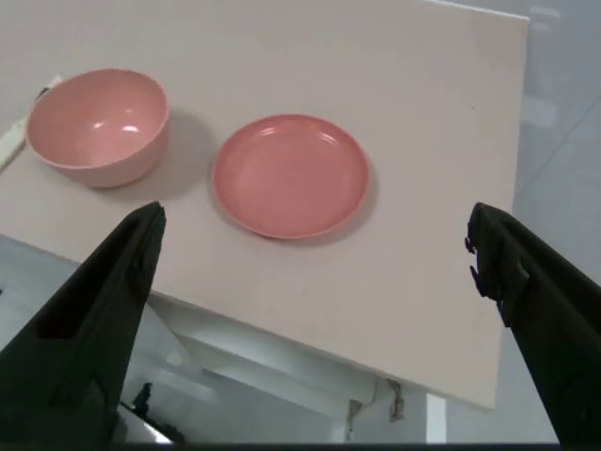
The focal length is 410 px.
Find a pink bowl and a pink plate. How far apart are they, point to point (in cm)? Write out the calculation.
Pink bowl: at (98, 130), depth ≈ 47.2 cm
Pink plate: at (289, 167), depth ≈ 45.9 cm
Gap in the image plane ≈ 22.6 cm
Depth gap = 47.2 - 45.9 = 1.3 cm
Straight-line distance = √(gap in the image plane² + depth gap²) = √(22.6² + 1.3²) = 22.6 cm
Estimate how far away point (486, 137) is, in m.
0.484
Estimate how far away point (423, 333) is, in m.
0.358
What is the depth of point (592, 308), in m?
0.085
